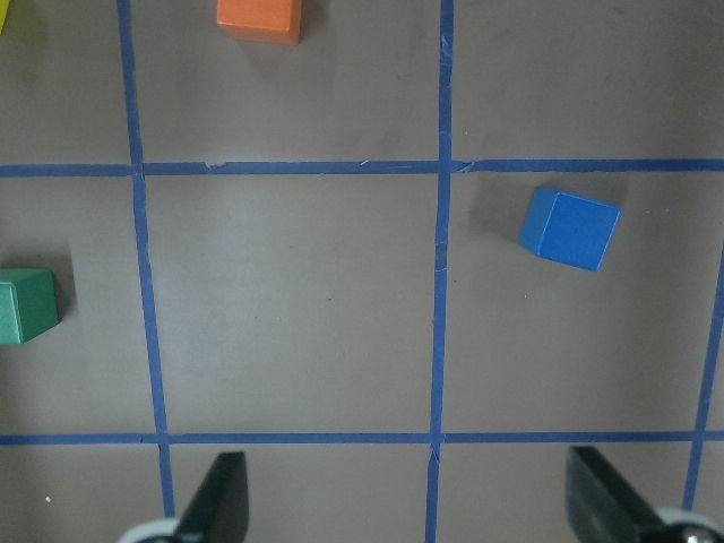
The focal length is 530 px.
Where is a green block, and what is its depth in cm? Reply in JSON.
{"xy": [28, 310], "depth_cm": 40.8}
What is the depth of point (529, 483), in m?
0.48
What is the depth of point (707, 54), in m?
0.40
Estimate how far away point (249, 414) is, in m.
0.47
